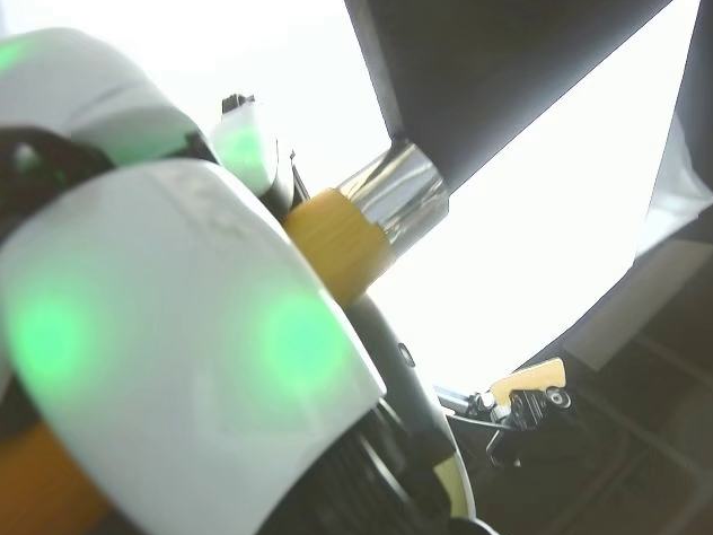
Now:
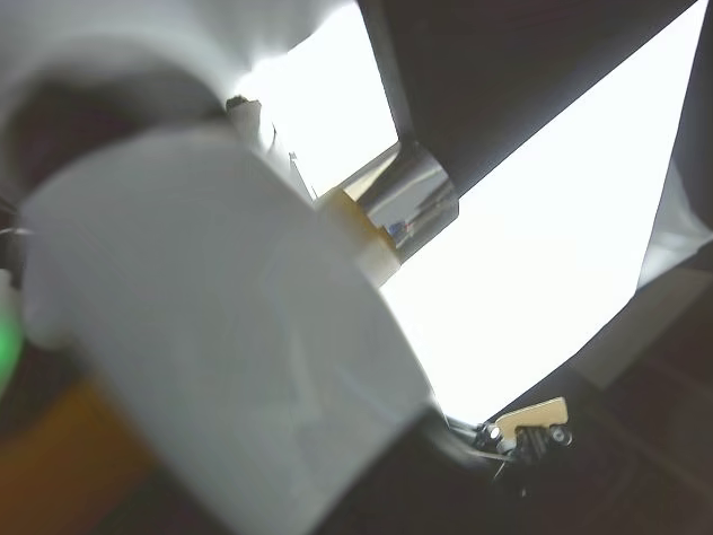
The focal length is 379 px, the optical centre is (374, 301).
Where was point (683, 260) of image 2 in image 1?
[683, 225]
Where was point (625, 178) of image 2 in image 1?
[626, 131]
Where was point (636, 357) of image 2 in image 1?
[630, 337]
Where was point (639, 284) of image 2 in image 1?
[637, 253]
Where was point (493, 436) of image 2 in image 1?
[487, 404]
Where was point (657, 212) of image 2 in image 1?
[657, 172]
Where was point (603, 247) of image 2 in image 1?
[601, 208]
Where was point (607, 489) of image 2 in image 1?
[601, 469]
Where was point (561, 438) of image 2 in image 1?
[559, 401]
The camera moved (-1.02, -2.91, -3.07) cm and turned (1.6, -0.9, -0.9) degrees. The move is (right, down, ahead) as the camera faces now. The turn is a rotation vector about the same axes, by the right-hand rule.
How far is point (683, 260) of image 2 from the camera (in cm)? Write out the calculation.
Same point in image 1: (683, 225)
Lens distortion: too large to triangulate
Estimated depth ~ 64.4 cm
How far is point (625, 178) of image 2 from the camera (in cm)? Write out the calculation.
Same point in image 1: (626, 131)
Lens distortion: too large to triangulate
Estimated depth ~ 45.8 cm
